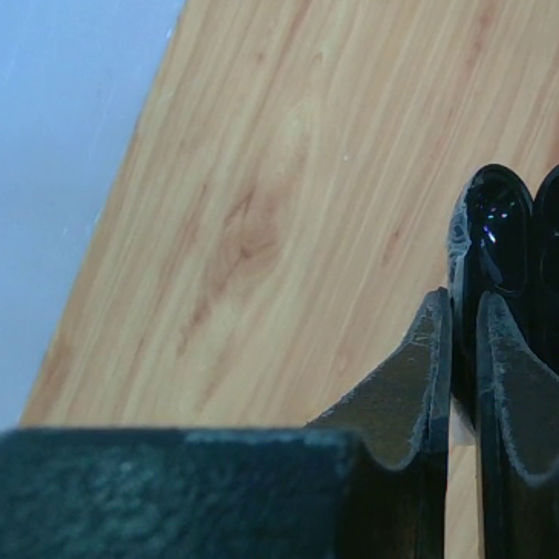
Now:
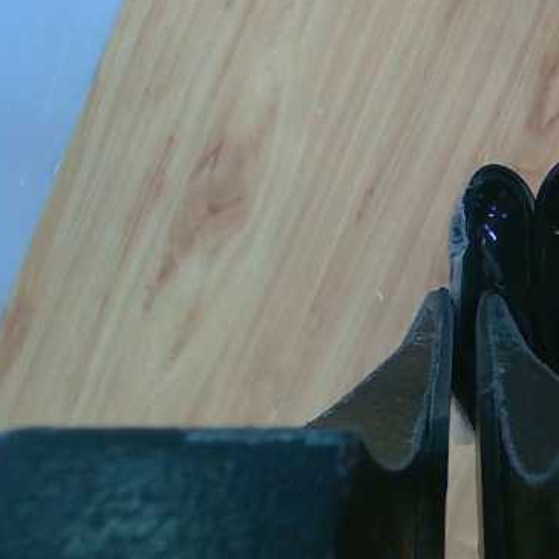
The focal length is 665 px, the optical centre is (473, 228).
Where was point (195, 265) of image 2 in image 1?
[227, 309]
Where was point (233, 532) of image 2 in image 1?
on the gripper
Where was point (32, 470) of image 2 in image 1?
on the gripper
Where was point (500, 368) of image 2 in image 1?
on the gripper
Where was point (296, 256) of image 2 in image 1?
[324, 298]
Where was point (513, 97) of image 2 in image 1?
[533, 140]
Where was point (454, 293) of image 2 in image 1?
on the gripper
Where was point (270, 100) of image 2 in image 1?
[299, 148]
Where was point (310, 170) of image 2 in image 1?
[337, 215]
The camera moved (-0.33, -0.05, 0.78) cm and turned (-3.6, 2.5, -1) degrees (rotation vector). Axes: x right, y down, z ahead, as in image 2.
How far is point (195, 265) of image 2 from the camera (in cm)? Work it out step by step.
Same point in image 1: (227, 309)
Lens distortion: small
Corrected for the turn = (227, 309) rotated by (3.6, -2.5, 1) degrees = (194, 263)
Parallax in y = 263 - 265 = -2 px, too small to triangulate
Depth by eye ≈ 44.9 cm
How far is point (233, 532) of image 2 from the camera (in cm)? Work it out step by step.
Same point in image 1: it moves with the camera, so can't triangulate
Depth by eye ≈ 3.1 cm
